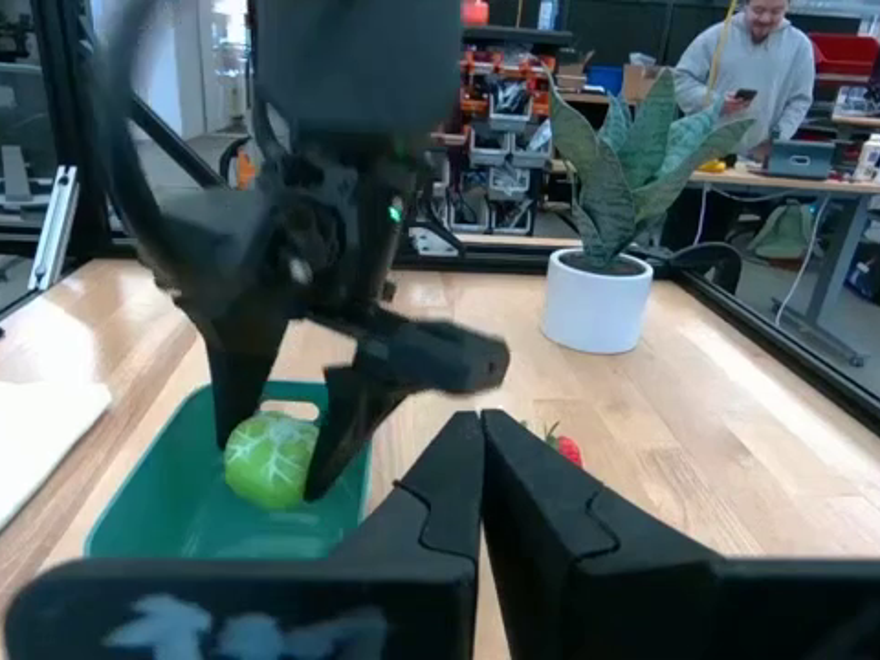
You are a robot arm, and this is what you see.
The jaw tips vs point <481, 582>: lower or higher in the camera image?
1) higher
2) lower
1
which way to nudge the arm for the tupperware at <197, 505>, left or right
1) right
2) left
2
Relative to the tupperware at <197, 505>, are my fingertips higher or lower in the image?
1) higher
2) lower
1
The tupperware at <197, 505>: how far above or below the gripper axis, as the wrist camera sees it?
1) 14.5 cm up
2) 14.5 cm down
2
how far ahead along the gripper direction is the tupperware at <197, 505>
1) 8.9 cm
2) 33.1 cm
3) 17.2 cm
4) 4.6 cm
3
